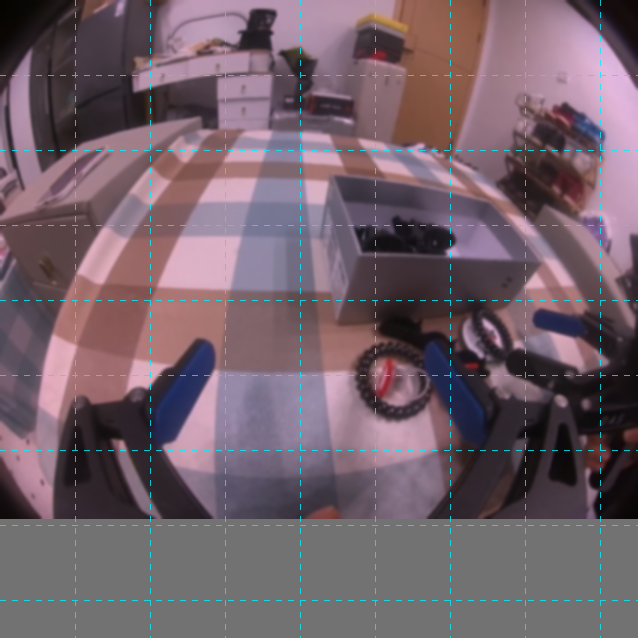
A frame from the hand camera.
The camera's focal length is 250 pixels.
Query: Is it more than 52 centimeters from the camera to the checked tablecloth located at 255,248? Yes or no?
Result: no
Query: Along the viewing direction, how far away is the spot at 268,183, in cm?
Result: approximately 29.8 centimeters
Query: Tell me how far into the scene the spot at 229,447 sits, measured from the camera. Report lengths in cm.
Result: approximately 10.1 centimeters
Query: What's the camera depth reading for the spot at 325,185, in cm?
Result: approximately 30.8 centimeters
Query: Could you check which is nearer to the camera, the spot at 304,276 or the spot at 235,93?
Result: the spot at 304,276
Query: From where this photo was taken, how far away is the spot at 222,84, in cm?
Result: approximately 107.7 centimeters
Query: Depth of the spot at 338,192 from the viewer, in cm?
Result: approximately 16.2 centimeters
